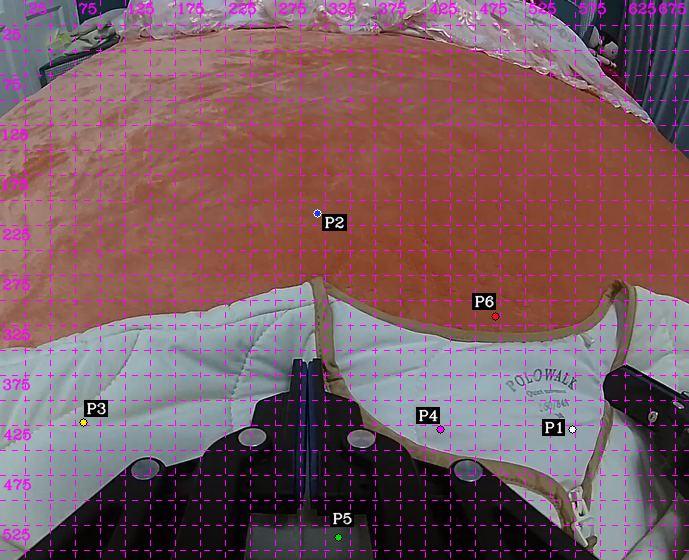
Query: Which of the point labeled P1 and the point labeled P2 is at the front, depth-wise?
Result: The point labeled P1
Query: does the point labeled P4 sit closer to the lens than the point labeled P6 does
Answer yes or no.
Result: Yes
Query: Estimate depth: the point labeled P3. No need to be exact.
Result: 81 mm
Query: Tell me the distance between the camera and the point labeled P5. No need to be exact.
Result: 70 mm
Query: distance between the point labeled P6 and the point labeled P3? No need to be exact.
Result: 158 mm
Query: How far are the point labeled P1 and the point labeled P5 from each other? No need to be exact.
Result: 92 mm
